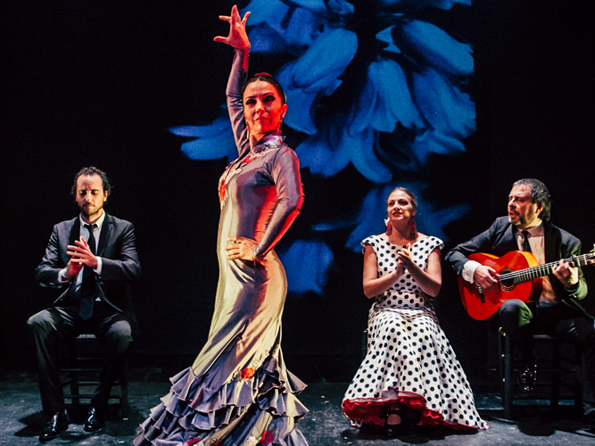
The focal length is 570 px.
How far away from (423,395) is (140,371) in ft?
8.12

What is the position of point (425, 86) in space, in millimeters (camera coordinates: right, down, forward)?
(1111, -1195, 4982)

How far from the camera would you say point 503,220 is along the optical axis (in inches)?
155

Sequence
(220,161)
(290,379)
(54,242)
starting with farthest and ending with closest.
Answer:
(220,161) > (54,242) > (290,379)

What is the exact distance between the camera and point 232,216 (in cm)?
294

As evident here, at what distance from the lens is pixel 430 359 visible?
346 centimetres

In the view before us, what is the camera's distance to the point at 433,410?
3.36 metres

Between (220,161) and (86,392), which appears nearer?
(86,392)

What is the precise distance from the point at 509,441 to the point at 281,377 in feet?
4.76

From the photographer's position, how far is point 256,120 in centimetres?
300

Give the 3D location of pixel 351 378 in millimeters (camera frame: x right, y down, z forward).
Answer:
(428, 1249, 4573)

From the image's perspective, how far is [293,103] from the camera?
4922 mm

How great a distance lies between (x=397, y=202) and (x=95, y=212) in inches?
78.6

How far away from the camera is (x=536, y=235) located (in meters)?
3.85

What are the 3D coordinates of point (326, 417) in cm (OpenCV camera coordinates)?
(19, 127, 372)

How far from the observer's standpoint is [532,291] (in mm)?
3837

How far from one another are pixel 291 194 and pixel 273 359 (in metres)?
0.84

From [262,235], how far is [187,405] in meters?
0.95

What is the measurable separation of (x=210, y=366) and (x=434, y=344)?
4.71 ft

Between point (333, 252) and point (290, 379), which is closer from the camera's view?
point (290, 379)

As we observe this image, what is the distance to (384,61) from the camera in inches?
196

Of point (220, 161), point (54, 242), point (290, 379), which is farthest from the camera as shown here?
point (220, 161)

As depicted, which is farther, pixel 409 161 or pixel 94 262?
pixel 409 161
